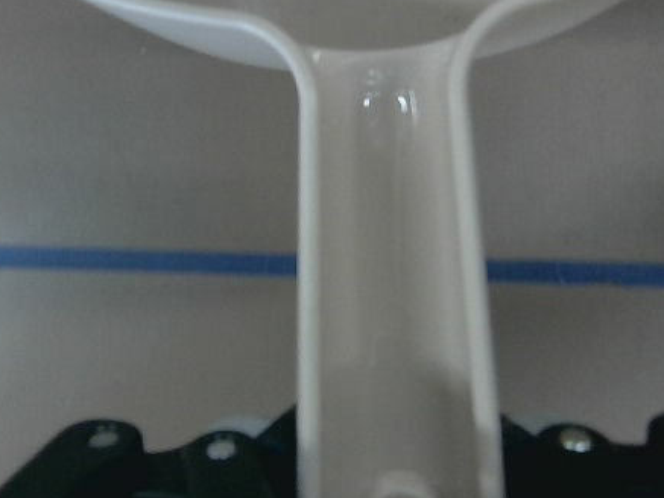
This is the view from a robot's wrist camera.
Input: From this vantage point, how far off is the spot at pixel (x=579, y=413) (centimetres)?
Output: 32.9 cm.
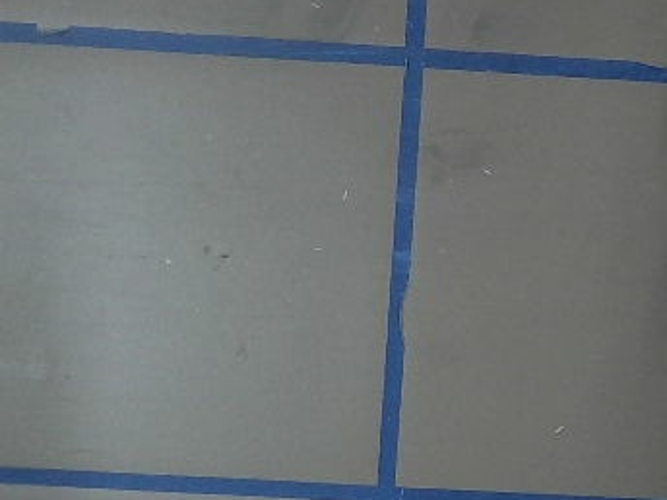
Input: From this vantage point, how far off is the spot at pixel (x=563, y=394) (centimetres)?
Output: 48.1 cm.
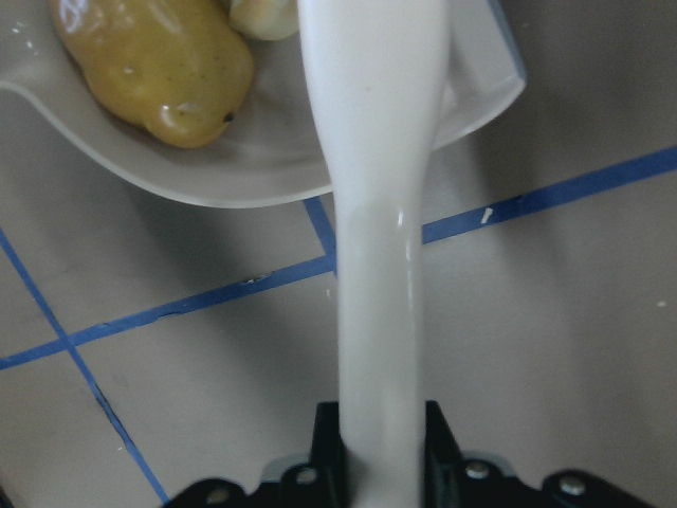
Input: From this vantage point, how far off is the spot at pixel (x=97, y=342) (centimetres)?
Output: 35.9 cm.
